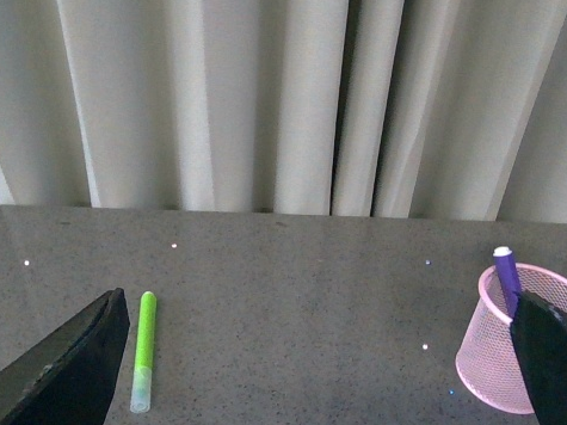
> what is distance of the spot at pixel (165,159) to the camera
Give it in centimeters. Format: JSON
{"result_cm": 66}
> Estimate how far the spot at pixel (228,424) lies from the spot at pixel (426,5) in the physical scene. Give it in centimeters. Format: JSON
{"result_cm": 47}
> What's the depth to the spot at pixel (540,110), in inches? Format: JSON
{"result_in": 25}
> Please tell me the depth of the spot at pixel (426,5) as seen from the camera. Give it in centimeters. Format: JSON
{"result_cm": 52}
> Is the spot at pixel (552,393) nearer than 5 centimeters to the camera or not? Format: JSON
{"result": false}
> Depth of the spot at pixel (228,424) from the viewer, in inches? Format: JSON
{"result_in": 15}
